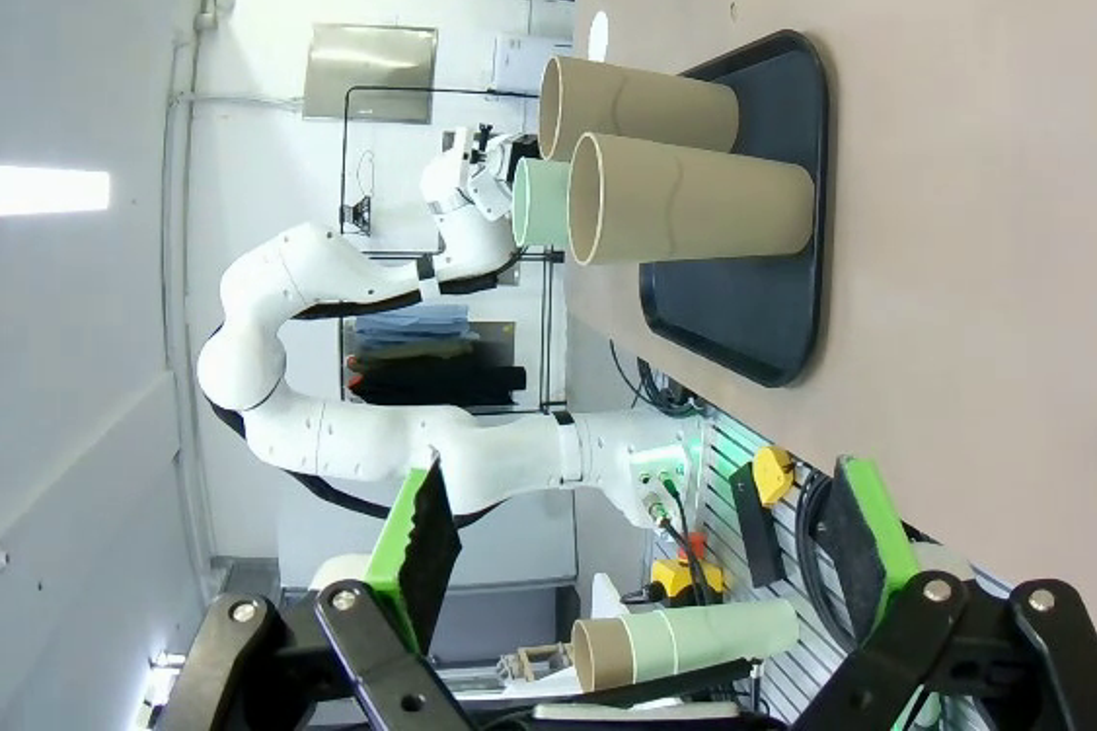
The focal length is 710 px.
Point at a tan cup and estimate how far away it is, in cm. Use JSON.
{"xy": [585, 96], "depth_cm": 55.2}
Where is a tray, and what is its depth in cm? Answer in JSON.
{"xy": [745, 312], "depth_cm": 57.6}
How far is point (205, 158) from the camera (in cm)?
385.9
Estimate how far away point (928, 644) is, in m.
0.089
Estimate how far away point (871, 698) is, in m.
0.081
